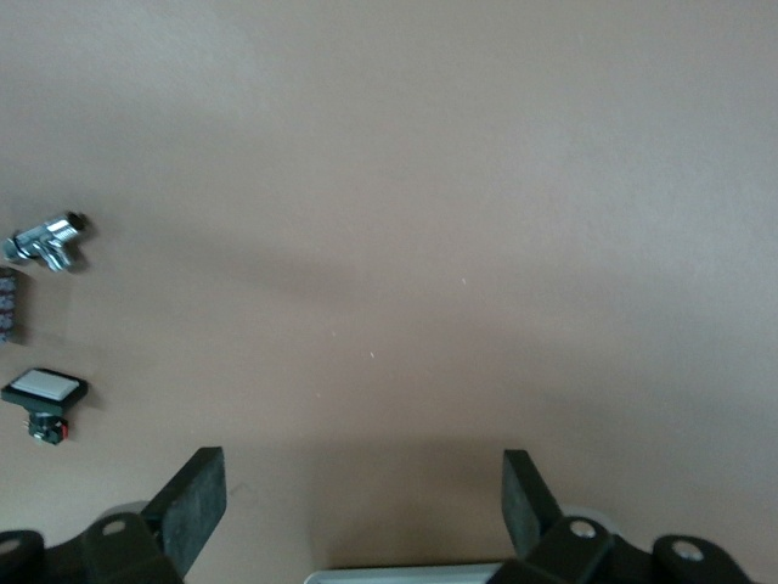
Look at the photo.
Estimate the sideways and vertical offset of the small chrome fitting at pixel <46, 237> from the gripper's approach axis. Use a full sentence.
The alignment correction needed for the small chrome fitting at pixel <46, 237> in the tool frame is 250 millimeters to the left and 90 millimeters up.
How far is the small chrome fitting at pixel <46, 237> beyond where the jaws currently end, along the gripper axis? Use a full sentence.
Along the gripper's pointing direction, the small chrome fitting at pixel <46, 237> lies ahead of the fingertips by 195 millimeters.
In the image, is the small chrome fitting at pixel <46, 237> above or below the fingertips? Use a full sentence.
In the image, the small chrome fitting at pixel <46, 237> is above the fingertips.
